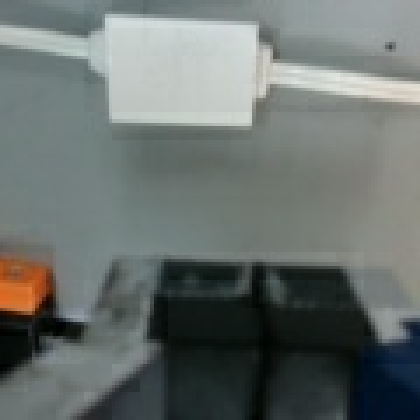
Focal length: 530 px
**I need the length of the white connector block. [cm] Number only.**
4.5

**How wide is the white connector block, so I know how far to open the claw? [cm] Number only.**
2.9

